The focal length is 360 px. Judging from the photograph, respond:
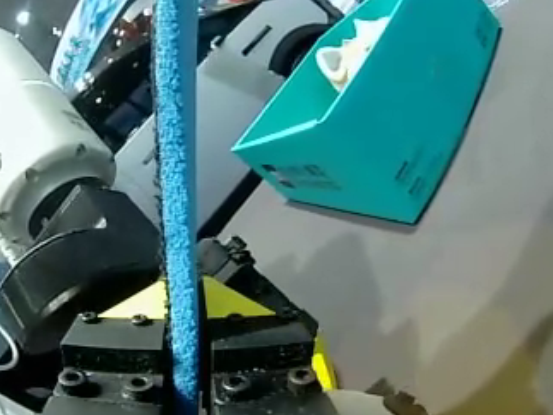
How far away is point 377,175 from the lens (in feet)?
1.036

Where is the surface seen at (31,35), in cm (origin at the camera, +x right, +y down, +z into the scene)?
(-435.1, -307.2, 491.9)

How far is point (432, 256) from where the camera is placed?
29.1 centimetres

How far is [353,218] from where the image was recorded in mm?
441

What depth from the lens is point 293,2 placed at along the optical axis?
8.631 ft

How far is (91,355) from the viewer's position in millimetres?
71

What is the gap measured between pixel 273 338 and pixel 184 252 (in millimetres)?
30

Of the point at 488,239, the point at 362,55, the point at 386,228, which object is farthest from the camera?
the point at 362,55

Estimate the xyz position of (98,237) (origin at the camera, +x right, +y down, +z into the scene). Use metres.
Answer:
(-0.080, 0.016, 0.151)

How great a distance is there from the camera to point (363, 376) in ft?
0.846

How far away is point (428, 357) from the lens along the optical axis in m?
0.224

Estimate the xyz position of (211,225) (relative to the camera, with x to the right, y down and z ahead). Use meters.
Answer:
(-0.480, 0.135, 2.680)

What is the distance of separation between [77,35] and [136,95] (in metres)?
4.110

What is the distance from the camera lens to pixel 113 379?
6.9 cm

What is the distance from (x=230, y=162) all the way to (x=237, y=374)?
2587 mm

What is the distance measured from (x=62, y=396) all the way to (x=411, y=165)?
0.325m

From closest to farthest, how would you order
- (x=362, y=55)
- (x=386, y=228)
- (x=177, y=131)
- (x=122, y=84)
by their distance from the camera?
(x=177, y=131) < (x=386, y=228) < (x=362, y=55) < (x=122, y=84)

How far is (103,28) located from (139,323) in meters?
6.671

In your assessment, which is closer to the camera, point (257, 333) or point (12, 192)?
point (257, 333)

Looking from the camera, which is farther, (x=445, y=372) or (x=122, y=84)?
(x=122, y=84)

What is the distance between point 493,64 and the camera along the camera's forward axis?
35.7 centimetres

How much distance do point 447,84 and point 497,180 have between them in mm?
122

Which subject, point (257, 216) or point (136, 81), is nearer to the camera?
point (257, 216)
